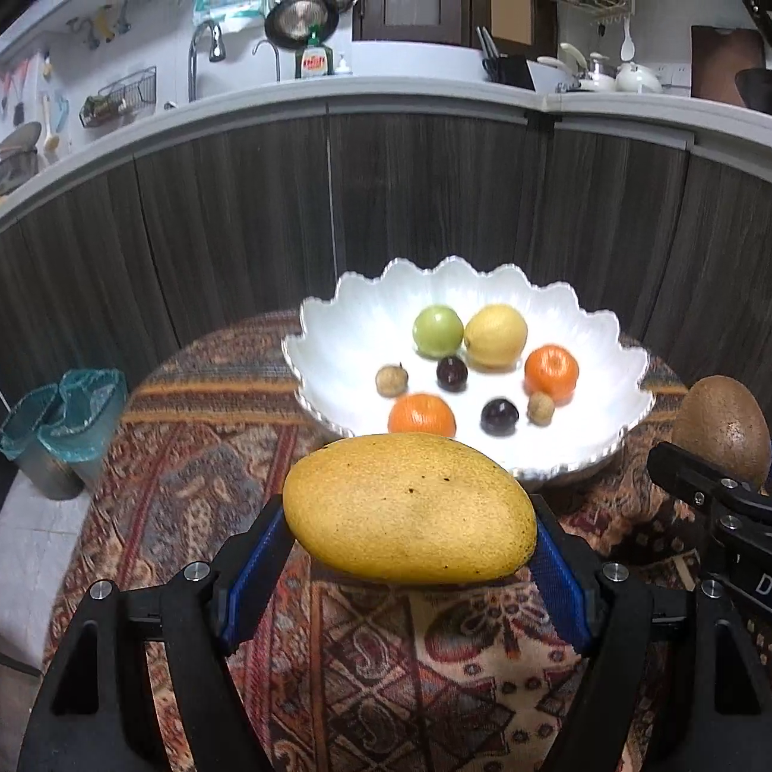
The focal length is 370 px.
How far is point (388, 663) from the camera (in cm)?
15.2
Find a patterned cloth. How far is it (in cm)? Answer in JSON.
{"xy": [203, 452], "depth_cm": 25.3}
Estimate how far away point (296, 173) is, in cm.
57.2
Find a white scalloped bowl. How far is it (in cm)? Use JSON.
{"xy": [344, 308], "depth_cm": 33.0}
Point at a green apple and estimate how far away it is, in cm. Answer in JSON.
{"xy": [438, 329], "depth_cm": 32.0}
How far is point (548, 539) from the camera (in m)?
0.09
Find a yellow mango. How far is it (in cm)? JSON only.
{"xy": [410, 507], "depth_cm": 9.3}
